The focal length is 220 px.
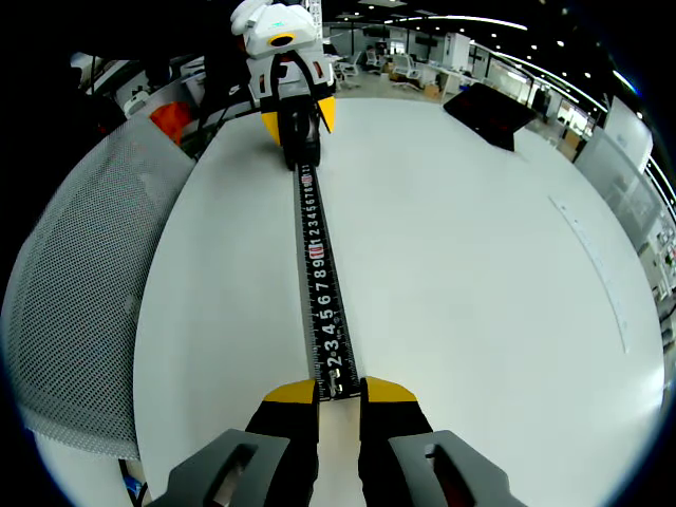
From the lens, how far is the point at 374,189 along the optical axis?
223 millimetres

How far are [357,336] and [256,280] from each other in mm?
88

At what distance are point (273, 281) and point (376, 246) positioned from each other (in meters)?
0.087

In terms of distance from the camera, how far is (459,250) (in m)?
0.175

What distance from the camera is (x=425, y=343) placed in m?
0.136

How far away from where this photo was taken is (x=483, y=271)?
0.163 m

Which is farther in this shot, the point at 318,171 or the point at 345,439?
the point at 318,171

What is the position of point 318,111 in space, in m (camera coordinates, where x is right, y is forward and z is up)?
(-0.027, 0.227, 0.195)

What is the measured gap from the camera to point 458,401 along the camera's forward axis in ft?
0.366

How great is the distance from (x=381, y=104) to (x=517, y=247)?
45.2cm

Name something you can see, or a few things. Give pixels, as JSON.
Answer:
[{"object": "grey mesh chair", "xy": [86, 275]}]

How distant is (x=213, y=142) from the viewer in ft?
1.163

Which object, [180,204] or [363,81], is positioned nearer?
[180,204]

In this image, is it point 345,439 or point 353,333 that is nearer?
point 345,439

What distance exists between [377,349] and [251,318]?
0.294 feet

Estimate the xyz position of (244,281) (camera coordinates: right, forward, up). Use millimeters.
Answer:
(-76, 167, -10)

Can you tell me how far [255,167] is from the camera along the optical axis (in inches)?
10.41

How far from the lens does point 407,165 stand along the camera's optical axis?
0.815 ft
